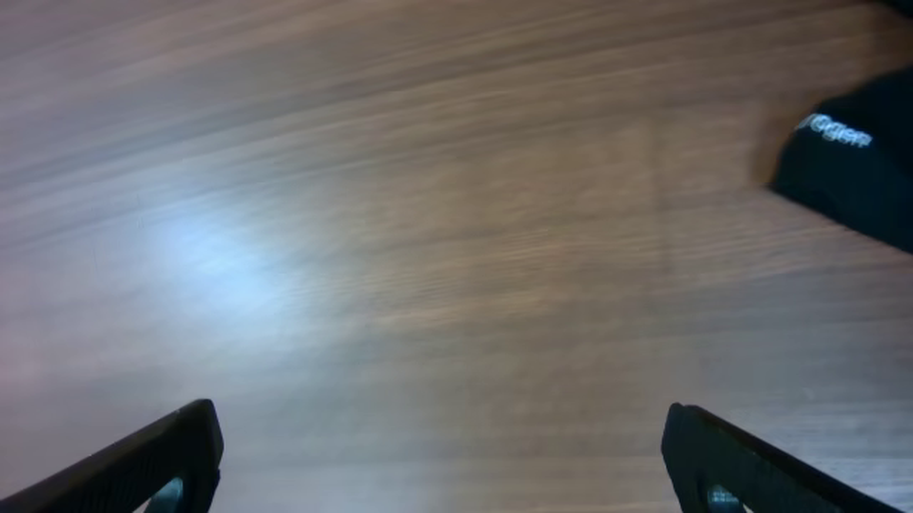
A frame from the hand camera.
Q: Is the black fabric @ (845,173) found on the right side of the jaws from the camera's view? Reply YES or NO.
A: YES
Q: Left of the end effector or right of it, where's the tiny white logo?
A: My answer: right.
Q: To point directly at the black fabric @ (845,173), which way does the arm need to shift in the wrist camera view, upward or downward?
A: Up in the wrist-cam view.
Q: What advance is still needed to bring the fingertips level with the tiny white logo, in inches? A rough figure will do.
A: The tiny white logo: 7 in.
